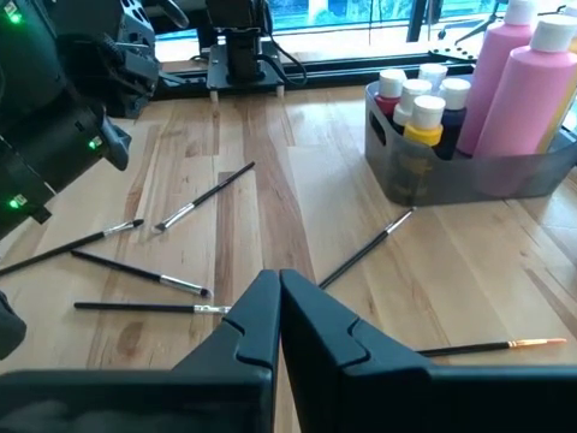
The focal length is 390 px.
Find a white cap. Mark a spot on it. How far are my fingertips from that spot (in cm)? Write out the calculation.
Where the fingertips would meet: pixel (285, 283), depth ≈ 10.9 cm
White cap: pixel (555, 30), depth ≈ 30.2 cm
Forward = object depth - fingertip depth = 30.2 - 10.9 = 19.3 cm
Right of the fingertips ≈ 23.1 cm
Down from the fingertips ≈ -16.4 cm
Total distance = √(forward² + right² + down²) = √(19.3² + 23.1² + (-16.4)²) = 34.3 cm
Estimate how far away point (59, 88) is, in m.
0.216
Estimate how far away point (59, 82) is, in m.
0.213
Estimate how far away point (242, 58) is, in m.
0.610
